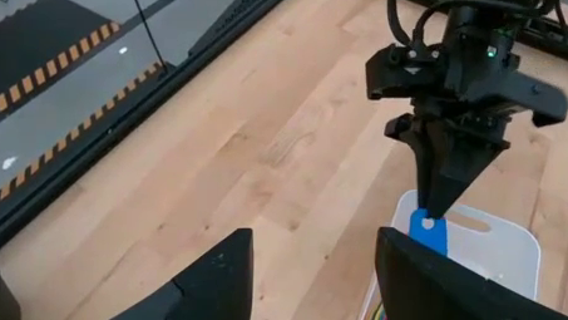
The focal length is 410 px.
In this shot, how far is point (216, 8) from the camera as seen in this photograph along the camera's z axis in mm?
2274

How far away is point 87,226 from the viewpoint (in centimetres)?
45.0

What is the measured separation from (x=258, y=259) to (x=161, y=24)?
2.001m

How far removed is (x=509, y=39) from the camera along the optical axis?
335 mm

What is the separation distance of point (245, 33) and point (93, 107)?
137.4cm

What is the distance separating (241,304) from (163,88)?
1.729ft

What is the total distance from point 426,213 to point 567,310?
24.3 cm

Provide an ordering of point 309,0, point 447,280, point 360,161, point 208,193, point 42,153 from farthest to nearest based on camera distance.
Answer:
point 42,153
point 309,0
point 360,161
point 208,193
point 447,280

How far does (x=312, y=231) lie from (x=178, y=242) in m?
0.152

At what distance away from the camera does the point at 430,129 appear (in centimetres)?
34.3

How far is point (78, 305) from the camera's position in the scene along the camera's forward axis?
399mm

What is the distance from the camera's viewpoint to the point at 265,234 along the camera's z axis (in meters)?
0.462

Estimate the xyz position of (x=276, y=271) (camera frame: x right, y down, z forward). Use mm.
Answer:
(-8, 121, 437)

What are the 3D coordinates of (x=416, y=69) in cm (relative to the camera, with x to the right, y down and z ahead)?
(10.4, -7.1, 32.3)

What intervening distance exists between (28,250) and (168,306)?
17.88 inches

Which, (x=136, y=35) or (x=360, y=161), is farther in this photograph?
(x=136, y=35)

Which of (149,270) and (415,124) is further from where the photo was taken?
(149,270)

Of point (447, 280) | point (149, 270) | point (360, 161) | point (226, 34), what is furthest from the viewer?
point (226, 34)

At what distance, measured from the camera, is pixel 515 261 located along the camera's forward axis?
40.6 centimetres

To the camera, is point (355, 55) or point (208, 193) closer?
point (208, 193)

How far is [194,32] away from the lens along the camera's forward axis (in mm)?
2135

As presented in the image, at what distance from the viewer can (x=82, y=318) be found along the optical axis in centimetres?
39.1

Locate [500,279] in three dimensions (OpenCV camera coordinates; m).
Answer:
(0.231, 0.127, 0.426)
